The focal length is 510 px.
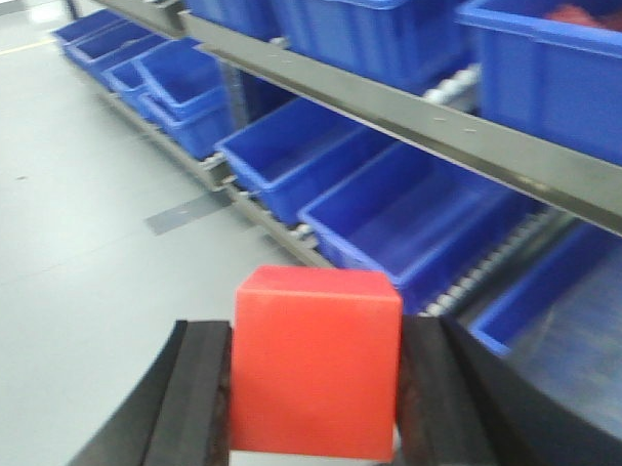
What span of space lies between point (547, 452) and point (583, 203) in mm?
591

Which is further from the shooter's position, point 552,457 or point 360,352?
point 360,352

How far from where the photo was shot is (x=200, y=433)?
0.272 feet

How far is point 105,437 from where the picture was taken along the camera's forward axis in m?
0.079

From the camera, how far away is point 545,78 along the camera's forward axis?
0.569 m

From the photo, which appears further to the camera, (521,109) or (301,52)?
(301,52)

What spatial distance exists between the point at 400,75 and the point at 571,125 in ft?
0.912

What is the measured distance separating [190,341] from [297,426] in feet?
0.094

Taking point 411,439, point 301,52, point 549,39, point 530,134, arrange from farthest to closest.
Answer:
point 301,52
point 530,134
point 549,39
point 411,439

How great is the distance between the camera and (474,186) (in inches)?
31.98

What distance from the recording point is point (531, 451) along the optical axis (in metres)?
0.068

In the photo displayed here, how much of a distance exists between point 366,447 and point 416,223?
1.140 m

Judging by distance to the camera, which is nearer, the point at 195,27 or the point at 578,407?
the point at 578,407

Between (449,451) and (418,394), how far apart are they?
0.043 feet

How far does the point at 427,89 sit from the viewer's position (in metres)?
0.788

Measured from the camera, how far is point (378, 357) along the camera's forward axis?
106mm

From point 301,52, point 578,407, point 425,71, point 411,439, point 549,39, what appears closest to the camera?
point 411,439

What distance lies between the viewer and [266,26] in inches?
43.11

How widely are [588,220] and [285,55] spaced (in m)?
0.635

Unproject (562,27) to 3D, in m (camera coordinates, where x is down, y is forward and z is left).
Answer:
(-0.213, 0.514, -0.259)

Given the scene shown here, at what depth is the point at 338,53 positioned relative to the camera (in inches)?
33.88

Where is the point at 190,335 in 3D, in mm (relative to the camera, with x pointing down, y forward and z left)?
(22, 107, 25)

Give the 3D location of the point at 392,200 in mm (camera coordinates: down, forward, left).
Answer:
(-70, 1077, -176)
